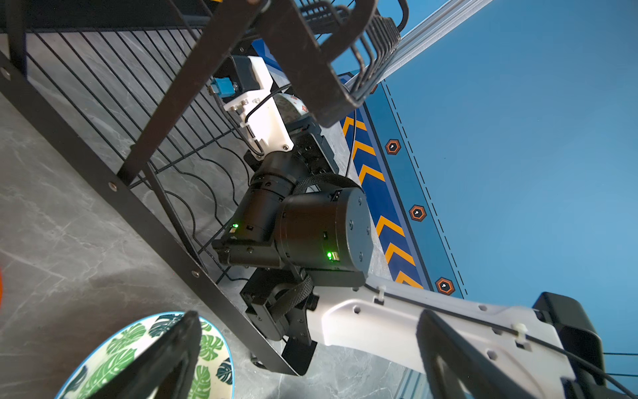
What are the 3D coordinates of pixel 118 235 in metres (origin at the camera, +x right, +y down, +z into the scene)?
(-0.189, 0.036, 0.218)

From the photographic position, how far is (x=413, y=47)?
1.990ft

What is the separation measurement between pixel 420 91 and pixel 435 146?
150mm

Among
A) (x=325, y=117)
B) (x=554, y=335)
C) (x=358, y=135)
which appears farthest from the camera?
(x=358, y=135)

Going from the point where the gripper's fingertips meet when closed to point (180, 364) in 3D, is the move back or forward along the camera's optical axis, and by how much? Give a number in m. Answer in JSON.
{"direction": "back", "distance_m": 0.019}

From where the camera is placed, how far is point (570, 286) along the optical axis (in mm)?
475

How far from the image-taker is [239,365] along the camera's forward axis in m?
0.263

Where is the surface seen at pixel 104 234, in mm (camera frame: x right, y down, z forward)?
(-196, 34, 211)

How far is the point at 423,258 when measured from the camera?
25.39 inches

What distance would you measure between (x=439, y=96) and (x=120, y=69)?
66.6cm

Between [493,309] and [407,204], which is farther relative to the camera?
[407,204]

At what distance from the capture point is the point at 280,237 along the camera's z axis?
171 mm

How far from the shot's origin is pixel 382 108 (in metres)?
0.688

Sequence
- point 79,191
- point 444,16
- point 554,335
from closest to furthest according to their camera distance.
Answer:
1. point 554,335
2. point 79,191
3. point 444,16

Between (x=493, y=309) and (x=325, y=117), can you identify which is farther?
(x=493, y=309)

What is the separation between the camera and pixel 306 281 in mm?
189

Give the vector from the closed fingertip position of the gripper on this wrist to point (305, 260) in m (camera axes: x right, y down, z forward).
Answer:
(-0.005, -0.005, 0.073)

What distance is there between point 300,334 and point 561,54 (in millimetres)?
704

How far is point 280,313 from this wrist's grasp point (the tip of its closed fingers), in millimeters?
112

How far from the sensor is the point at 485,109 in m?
0.539

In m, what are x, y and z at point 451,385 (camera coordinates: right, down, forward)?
(0.051, 0.065, 0.082)

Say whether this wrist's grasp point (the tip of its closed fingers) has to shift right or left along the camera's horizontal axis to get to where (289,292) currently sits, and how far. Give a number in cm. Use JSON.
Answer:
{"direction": "left", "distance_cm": 1.9}

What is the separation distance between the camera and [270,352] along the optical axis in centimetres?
23.3

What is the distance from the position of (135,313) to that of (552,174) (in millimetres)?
748

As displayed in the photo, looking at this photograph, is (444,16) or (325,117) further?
(444,16)

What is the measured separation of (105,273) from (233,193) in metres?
0.157

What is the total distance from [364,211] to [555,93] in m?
0.593
